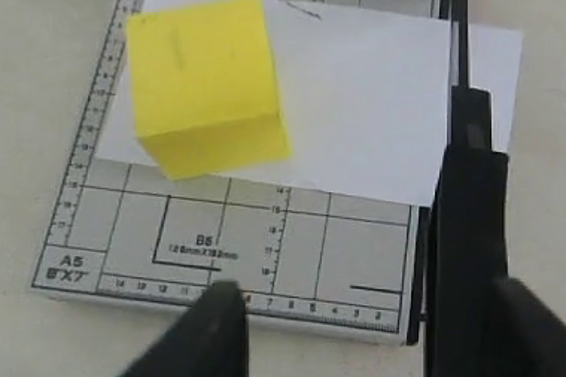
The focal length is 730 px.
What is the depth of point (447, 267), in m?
0.20
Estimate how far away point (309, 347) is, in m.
0.37
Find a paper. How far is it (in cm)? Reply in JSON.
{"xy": [362, 73], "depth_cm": 37.9}
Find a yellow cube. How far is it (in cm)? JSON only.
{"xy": [203, 84], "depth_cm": 31.3}
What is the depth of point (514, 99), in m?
0.41
